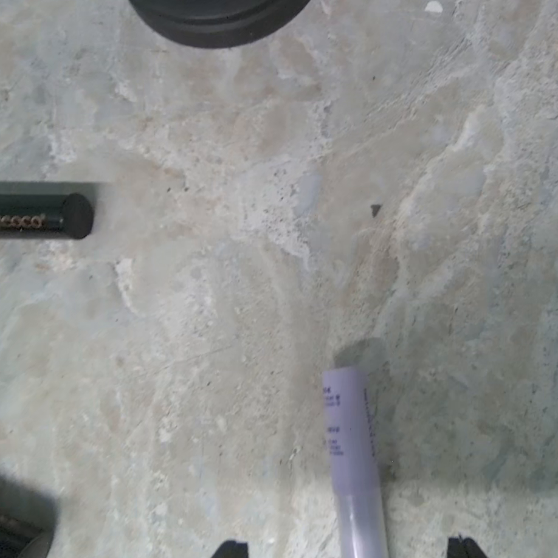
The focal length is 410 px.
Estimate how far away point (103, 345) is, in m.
0.17
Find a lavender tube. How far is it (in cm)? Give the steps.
Position in the image: (353, 462)
Edge pixels: (335, 499), (381, 493)
Size in pixels = √((381 - 335)² + (499 - 493)²) = 46 px
Actual size ≈ 1.7 cm
Depth = focal length · actual size / size in pixels = 410 · 1.7 / 46 = 15.2 cm
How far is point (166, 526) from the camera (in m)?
0.16
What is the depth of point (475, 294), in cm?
16.3
